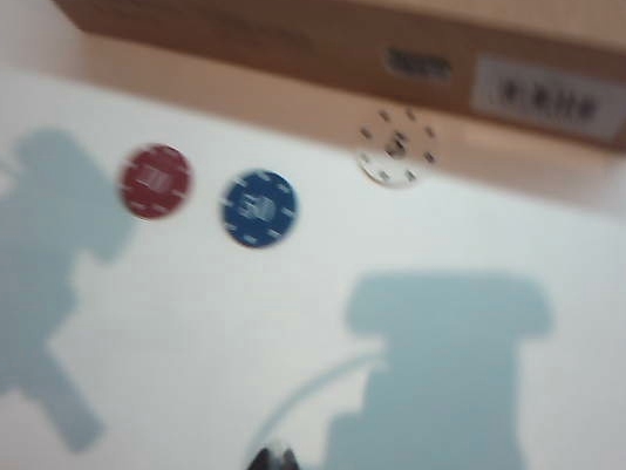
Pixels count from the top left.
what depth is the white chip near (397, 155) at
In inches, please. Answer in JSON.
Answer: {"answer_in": 10.0}
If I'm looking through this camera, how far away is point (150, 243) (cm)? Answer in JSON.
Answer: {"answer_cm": 27.0}
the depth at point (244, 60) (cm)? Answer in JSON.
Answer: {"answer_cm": 27.1}
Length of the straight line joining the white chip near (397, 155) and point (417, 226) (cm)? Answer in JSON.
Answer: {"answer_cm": 3.6}
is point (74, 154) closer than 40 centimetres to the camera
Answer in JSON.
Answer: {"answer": true}
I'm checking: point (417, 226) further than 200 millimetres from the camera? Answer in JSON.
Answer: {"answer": true}
